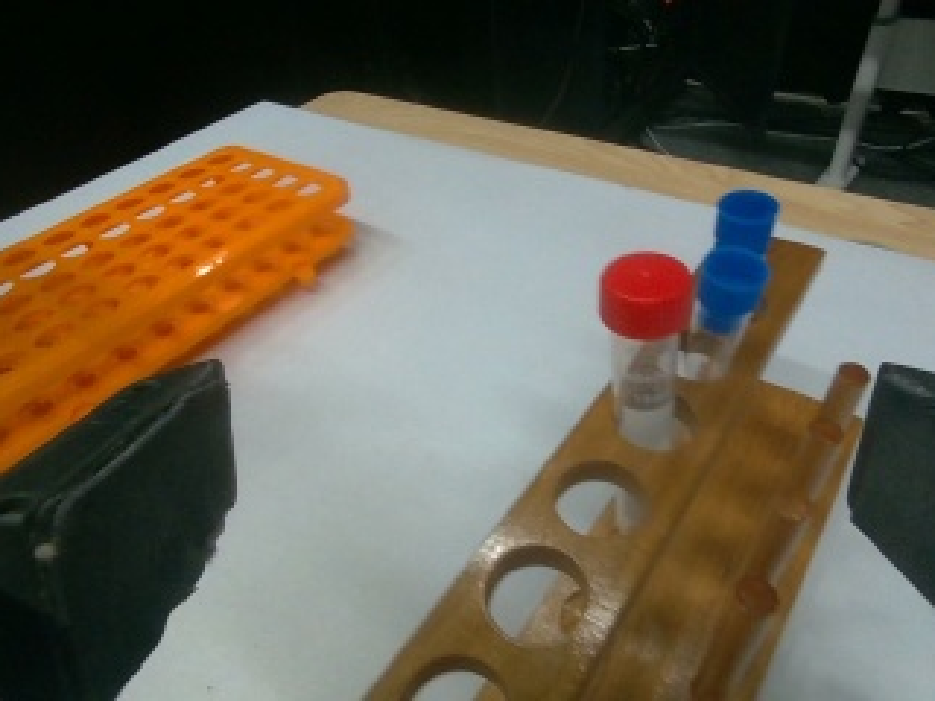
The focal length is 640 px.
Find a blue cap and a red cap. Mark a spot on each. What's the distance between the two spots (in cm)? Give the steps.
Blue cap: pixel (749, 208), depth ≈ 17.5 cm
Red cap: pixel (647, 278), depth ≈ 14.3 cm
Offset across the image ≈ 4.4 cm
Depth offset = 17.5 − 14.3 = 3.2 cm
Total distance = √(offset across the image² + depth offset²) = √(4.4² + 3.2²) = 5.4 cm
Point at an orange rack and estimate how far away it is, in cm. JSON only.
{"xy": [100, 299], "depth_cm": 30.8}
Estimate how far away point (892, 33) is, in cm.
137.8
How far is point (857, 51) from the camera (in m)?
1.79
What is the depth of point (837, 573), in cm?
22.3
